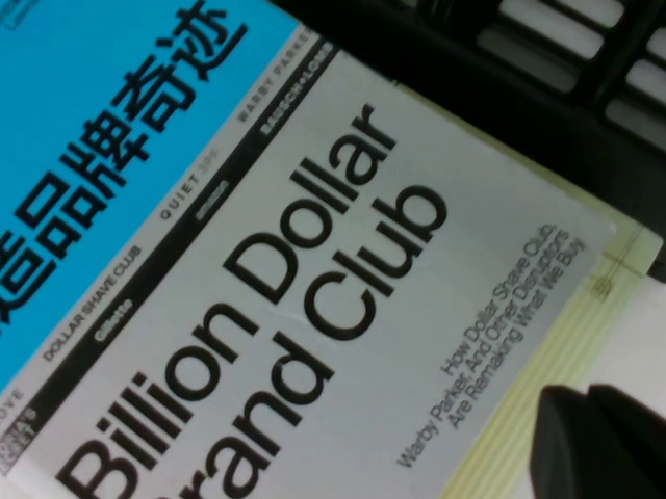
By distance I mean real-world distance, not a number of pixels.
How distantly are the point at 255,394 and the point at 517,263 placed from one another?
0.09 m

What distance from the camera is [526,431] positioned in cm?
20.5

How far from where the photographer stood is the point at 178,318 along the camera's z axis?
0.20 metres

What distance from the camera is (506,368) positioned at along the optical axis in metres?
0.19

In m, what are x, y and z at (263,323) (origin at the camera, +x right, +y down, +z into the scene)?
(-0.020, 0.018, 0.195)

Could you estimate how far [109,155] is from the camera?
0.21 meters

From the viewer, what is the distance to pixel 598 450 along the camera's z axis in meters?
0.09

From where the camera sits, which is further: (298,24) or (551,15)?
(551,15)

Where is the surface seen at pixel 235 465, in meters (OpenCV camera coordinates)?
(-0.027, 0.059, 0.186)

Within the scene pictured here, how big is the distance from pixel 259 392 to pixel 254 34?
0.397 feet

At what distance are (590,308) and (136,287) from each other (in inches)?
5.91

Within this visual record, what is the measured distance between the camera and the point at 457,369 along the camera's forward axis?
0.19m

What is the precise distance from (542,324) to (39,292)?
15.7 cm

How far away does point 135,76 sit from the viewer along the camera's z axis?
21.5 centimetres

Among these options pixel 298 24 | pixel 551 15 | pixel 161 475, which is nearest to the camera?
pixel 161 475

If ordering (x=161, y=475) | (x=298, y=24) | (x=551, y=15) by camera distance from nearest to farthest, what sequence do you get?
(x=161, y=475) → (x=298, y=24) → (x=551, y=15)

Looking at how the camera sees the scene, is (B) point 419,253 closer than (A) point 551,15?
Yes

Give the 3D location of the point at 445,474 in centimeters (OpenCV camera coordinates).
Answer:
(3.4, 6.1, 18.2)

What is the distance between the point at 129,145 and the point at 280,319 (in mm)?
79

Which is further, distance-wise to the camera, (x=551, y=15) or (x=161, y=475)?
(x=551, y=15)

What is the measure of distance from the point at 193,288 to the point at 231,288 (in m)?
0.01

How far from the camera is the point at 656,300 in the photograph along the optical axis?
32.1 cm

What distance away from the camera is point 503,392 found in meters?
0.19
